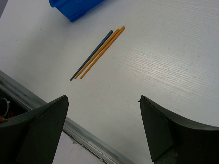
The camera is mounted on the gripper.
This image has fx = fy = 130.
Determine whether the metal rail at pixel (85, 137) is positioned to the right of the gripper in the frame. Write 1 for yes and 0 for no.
0
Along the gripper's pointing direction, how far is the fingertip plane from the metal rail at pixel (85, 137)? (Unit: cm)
3.5
